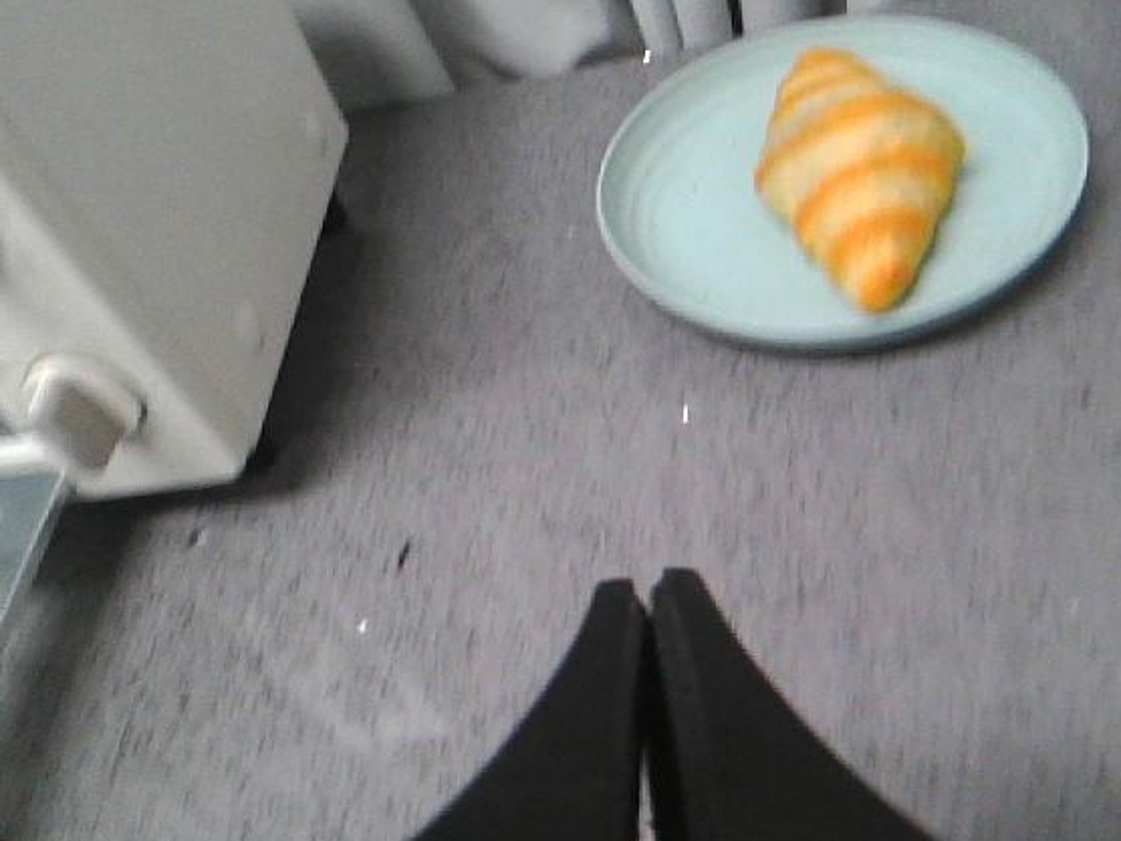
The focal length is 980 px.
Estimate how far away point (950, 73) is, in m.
0.454
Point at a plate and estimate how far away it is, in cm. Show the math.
Location: (688, 228)
Opposite edges: (597, 182), (1083, 182)
Apparent size = 1083 - 597 = 486 px
True size ≈ 19.6 cm
Depth = focal length · true size / apparent size = 980 · 19.6 / 486 = 39.5 cm
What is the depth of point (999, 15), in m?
0.500
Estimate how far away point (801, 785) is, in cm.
7.1
